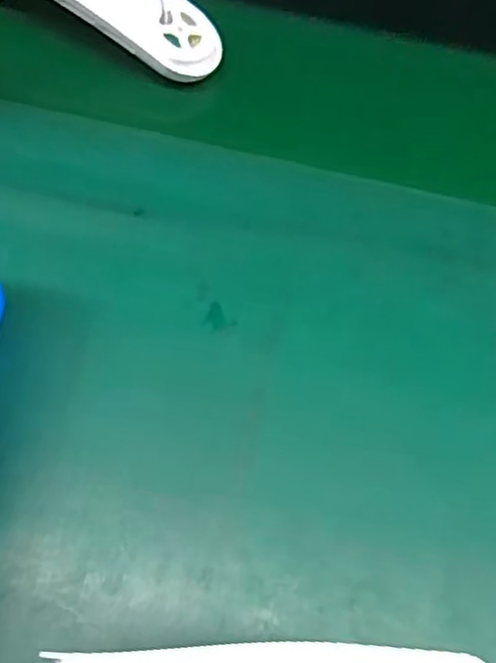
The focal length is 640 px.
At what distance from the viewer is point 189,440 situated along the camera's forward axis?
1.040 feet

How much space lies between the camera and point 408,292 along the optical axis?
0.358 metres

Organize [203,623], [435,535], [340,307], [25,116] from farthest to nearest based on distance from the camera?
[25,116]
[340,307]
[435,535]
[203,623]

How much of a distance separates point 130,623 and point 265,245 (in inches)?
8.41

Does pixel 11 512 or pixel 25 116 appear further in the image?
pixel 25 116

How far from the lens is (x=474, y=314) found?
35.4 centimetres

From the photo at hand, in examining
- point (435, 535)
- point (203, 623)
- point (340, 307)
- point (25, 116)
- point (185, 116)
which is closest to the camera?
point (203, 623)

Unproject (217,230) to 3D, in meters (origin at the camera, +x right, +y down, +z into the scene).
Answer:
(-0.018, -0.057, 0.375)

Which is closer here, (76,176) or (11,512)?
(11,512)

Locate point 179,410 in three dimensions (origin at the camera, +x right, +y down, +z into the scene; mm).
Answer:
(-35, 40, 324)

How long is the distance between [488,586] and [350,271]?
177 mm

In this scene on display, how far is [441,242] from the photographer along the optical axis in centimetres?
37.7

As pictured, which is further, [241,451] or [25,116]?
[25,116]

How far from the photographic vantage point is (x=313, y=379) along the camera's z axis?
334 mm

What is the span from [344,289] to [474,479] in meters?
0.121

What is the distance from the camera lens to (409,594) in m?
0.293

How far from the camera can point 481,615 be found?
0.291m

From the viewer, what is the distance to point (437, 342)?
0.344 meters

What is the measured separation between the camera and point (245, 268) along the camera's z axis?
36.4cm

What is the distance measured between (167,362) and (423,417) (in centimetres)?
13.5

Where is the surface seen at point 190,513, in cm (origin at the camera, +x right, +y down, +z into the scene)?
(-2.8, 8.8, 30.2)

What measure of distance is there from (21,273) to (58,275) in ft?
0.066

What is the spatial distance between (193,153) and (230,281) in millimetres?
94
